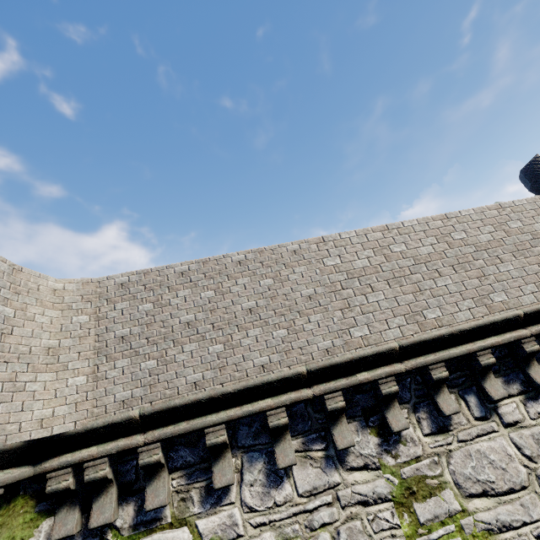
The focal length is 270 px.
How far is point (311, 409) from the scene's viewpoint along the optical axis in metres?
4.79

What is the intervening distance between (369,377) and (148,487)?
12.7 feet

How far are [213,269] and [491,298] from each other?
18.2 ft

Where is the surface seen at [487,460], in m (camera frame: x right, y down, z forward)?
(3.69, 3.23, 4.59)

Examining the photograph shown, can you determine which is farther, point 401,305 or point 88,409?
point 401,305

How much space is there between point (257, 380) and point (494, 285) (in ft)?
16.8

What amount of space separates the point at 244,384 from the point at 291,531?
7.25 feet

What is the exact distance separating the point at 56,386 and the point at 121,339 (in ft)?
3.46

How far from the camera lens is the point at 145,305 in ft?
16.2

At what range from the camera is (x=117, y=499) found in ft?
13.4

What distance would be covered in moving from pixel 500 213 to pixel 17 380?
32.0 feet

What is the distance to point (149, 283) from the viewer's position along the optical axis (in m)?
5.14

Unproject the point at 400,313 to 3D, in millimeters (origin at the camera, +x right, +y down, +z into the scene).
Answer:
(2482, 827, 5141)

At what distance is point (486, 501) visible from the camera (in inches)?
171

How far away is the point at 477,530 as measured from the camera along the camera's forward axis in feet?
13.7

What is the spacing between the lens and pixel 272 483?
4.29 metres

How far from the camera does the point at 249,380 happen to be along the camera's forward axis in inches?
175

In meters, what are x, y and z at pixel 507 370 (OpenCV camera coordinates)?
(4.64, 1.97, 5.27)

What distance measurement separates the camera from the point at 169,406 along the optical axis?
4211 mm

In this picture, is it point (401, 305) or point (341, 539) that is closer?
point (341, 539)

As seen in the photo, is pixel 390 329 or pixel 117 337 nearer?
pixel 117 337
